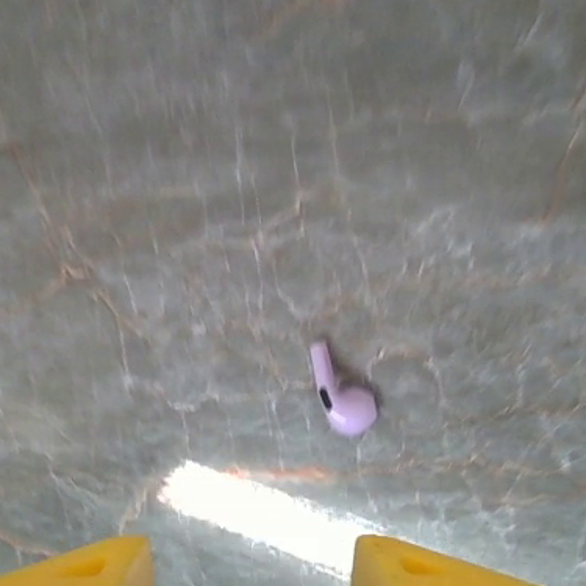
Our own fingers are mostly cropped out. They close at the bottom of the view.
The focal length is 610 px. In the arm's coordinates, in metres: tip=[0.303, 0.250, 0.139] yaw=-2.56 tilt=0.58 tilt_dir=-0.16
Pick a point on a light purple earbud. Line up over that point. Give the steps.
Light purple earbud: pixel (349, 407)
Going straight down, the gripper lands at: (411, 415)
Gap right in the image ~ -0.018 m
Gap up in the image ~ 0.003 m
Image right, in the arm's axes = (cos(yaw), sin(yaw)) = (cos(-2.56), sin(-2.56)) = (-0.836, -0.549)
Image up, in the arm's axes = (-sin(yaw), cos(yaw)) = (0.549, -0.836)
Move = gap right * image right + gap up * image up = -0.018 * (-0.836, -0.549) + 0.003 * (0.549, -0.836) = (0.017, 0.007) m
Goal = tip + move = (0.303, 0.250) + (0.017, 0.007) = (0.320, 0.257) m
Distance to move = sqrt(0.017**2 + 0.007**2) = 0.018 m
Lined up already (within 0.02 m)? 0.018 < 0.02, so yes
